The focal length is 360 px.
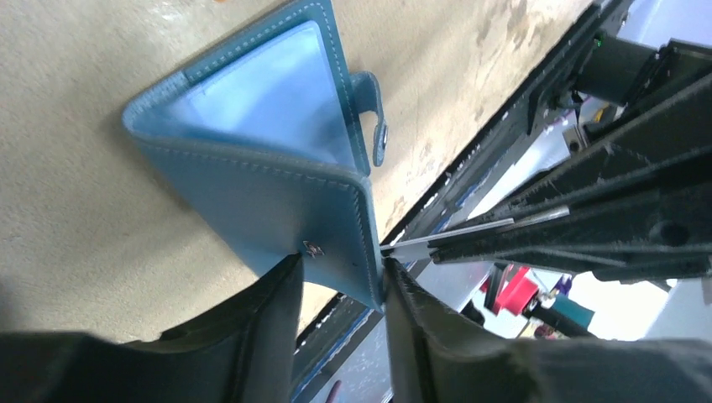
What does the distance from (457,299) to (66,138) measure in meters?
0.666

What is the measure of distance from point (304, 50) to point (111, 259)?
0.104 meters

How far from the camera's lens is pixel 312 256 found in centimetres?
13.5

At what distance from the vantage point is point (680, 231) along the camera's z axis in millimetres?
111

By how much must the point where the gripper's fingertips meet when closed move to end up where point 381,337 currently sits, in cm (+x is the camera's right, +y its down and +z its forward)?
(3.2, 13.6, 28.7)

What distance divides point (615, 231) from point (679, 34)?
70.3cm

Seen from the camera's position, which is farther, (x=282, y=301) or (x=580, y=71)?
(x=580, y=71)

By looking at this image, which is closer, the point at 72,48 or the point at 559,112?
the point at 72,48

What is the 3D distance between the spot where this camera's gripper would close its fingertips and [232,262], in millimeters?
63

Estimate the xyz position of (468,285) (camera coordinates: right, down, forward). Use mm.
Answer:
(203, 155, 687)

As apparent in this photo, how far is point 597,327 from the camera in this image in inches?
96.66

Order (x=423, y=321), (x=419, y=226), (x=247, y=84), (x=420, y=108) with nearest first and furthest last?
(x=423, y=321) → (x=247, y=84) → (x=420, y=108) → (x=419, y=226)

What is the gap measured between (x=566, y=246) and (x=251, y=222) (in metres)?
0.113

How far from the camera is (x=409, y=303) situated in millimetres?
93

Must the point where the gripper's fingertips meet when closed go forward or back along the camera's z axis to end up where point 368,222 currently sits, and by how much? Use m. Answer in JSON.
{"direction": "back", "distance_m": 0.046}

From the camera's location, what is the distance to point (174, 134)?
116mm

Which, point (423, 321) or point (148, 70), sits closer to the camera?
point (423, 321)

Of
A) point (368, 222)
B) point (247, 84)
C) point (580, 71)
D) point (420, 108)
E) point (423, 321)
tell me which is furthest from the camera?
point (580, 71)

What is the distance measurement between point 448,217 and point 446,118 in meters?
0.137

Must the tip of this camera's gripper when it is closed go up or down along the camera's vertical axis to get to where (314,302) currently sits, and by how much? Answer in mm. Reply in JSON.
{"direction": "down", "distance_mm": 49}

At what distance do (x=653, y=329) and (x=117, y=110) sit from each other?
312.7cm

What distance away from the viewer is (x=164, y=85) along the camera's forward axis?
109 mm

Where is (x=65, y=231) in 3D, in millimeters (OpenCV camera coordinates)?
(-93, 8, 112)

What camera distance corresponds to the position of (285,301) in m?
0.109

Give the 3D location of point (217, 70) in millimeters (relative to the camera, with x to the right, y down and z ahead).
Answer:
(-48, -44, 118)

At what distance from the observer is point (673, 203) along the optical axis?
0.362ft

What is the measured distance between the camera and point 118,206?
0.120 metres
